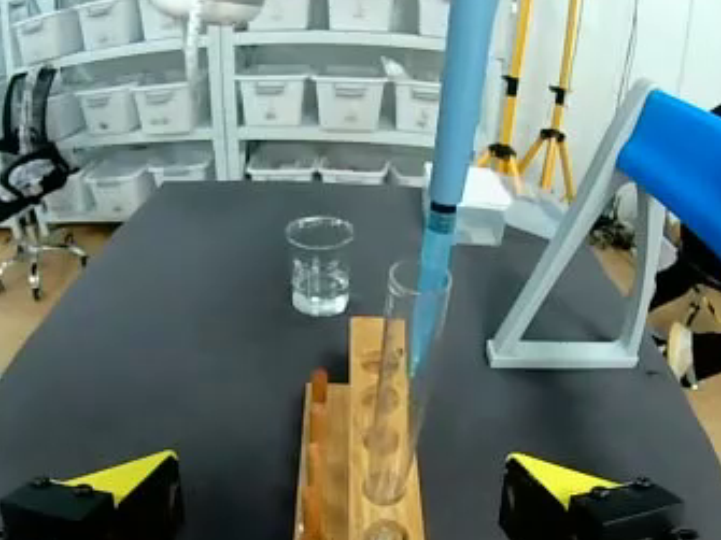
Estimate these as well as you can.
> Depth of the surface at (360,115) from the viewer? A rough figure will do. Spell it out.
one thousand seven hundred seventy-six millimetres
> Kindly provide the distance between the surface at (476,368) and the surface at (235,82). A rough figure will do. Spell it out.
one thousand seven hundred thirty-five millimetres
> Check which of the surface at (140,74) and the surface at (476,368) is farther from the camera.
the surface at (140,74)
